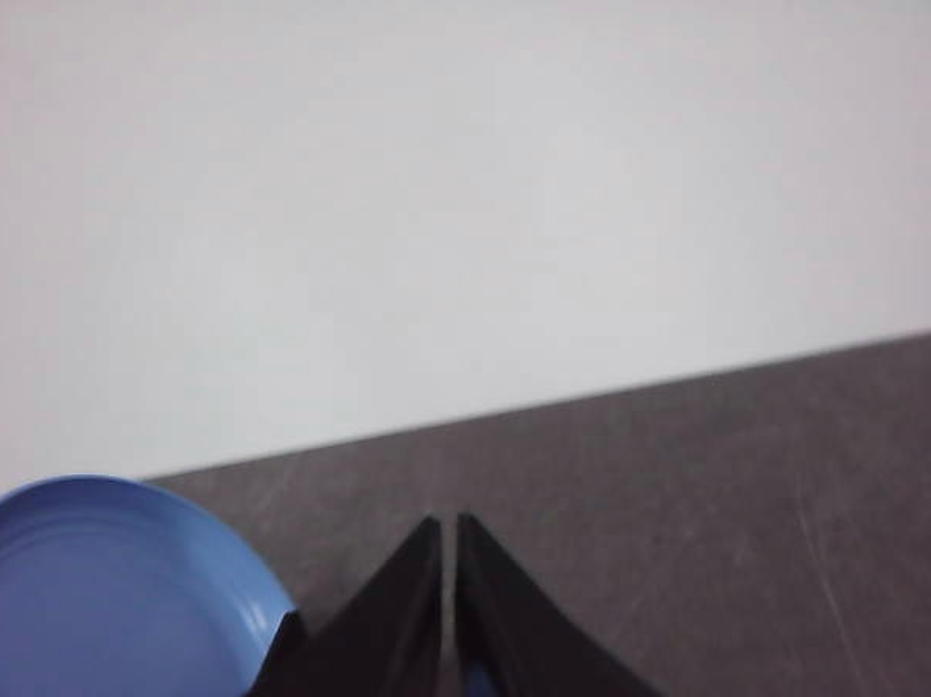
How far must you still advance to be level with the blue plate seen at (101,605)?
Around 169mm.

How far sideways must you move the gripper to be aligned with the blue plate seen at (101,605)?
Left 164mm.

